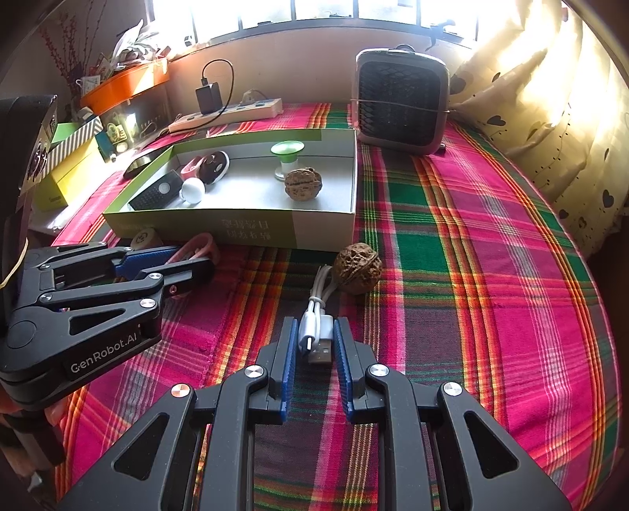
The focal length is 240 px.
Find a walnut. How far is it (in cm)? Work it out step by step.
Pixel: (357, 270)
Edge pixels: (349, 293), (365, 243)
Apparent span = sqrt((365 - 349)^2 + (293 - 243)^2) = 52 px
True span: about 2.9 cm
Distance = focal length * true span / apparent span = 240 * 2.9 / 52 = 13.4 cm
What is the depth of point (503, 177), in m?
0.24
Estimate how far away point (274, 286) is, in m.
0.15
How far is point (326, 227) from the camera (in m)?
0.15
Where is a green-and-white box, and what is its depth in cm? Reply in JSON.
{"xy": [260, 210], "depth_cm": 14.3}
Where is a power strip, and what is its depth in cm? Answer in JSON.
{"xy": [267, 109], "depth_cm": 37.7}
